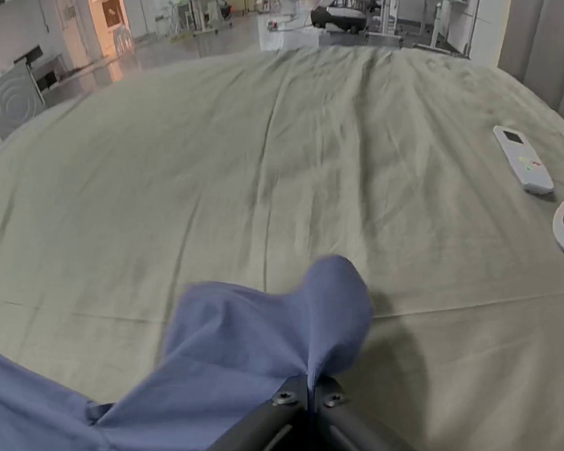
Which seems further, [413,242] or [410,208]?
[410,208]

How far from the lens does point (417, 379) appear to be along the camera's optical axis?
0.459ft

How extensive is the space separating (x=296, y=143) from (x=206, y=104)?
0.717 feet

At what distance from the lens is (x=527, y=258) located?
0.182 meters

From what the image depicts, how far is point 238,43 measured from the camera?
3.189m

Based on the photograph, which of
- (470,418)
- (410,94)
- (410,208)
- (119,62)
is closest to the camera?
(470,418)

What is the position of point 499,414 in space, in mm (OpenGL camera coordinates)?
(138, -118, -111)

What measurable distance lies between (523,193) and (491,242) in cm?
10.8

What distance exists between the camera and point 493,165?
0.880 feet

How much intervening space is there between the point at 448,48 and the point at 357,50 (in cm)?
322.3

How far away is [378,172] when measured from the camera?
27.0cm

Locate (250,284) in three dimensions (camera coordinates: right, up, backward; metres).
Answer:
(-0.024, -0.043, -0.202)

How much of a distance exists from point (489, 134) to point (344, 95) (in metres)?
0.227

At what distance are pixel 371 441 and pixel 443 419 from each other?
0.117 m

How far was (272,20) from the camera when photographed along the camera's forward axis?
4.063 m

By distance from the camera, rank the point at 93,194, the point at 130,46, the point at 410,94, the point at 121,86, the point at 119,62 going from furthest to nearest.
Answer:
the point at 130,46 > the point at 119,62 > the point at 121,86 > the point at 410,94 > the point at 93,194

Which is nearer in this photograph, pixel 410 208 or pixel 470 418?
pixel 470 418

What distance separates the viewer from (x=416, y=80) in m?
0.457

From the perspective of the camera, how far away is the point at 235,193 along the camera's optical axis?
0.270 m

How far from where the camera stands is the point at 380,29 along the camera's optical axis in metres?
3.186

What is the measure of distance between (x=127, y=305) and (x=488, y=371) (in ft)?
0.903

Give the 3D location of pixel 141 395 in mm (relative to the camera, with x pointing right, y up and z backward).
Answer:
(-95, -106, -144)

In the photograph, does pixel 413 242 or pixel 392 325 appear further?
pixel 413 242
